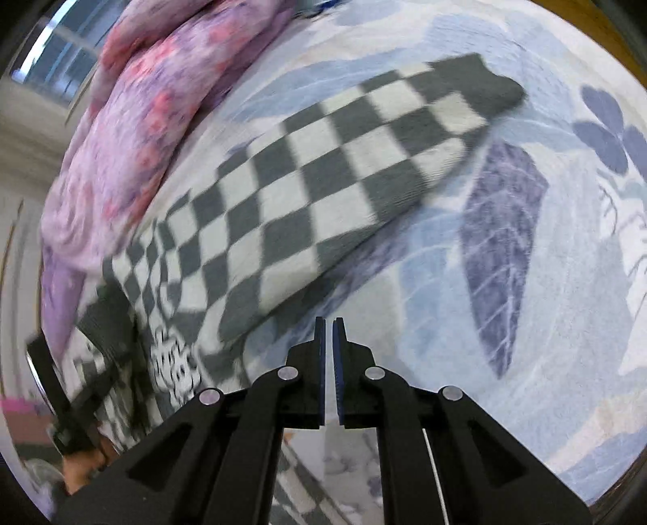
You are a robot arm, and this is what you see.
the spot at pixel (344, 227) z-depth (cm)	19.3
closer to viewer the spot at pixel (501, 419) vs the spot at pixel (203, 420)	spot at pixel (203, 420)
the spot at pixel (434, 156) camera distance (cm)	17.4
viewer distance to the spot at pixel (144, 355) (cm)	27.8
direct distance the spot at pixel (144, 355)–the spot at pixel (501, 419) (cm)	42.2
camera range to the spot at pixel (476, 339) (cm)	14.0
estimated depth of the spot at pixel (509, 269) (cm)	13.8
